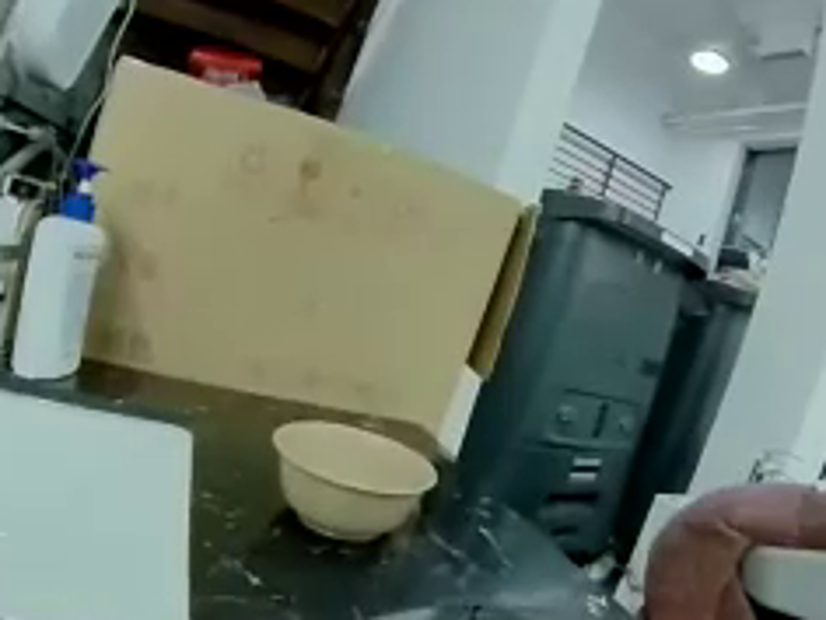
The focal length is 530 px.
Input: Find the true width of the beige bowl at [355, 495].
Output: About 93 mm
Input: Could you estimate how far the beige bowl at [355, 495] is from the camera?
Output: About 325 mm
